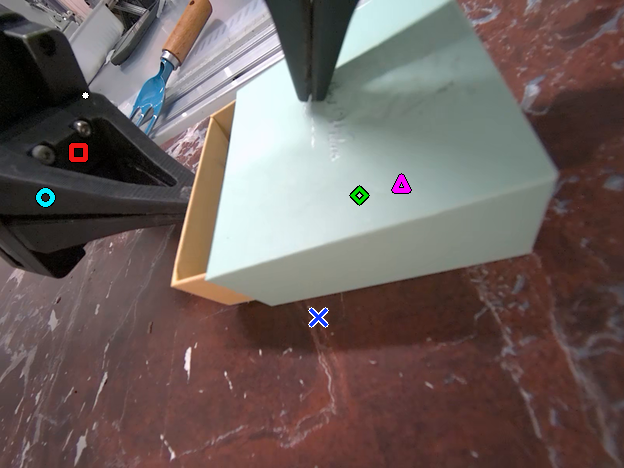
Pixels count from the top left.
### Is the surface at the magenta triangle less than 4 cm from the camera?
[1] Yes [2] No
[2] No

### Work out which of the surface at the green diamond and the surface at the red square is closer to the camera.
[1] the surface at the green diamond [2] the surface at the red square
[1] the surface at the green diamond

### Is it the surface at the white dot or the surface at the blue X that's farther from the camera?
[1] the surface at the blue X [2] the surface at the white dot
[2] the surface at the white dot

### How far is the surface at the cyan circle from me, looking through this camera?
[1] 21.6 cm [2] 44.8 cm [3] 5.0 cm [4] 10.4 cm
[4] 10.4 cm

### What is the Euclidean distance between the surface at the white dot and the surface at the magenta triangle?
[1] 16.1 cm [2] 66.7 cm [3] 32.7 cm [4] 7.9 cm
[1] 16.1 cm

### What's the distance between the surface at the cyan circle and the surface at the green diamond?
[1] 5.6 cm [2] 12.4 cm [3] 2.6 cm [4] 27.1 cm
[2] 12.4 cm

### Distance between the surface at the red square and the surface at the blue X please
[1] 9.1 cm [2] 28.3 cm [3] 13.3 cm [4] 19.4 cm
[3] 13.3 cm

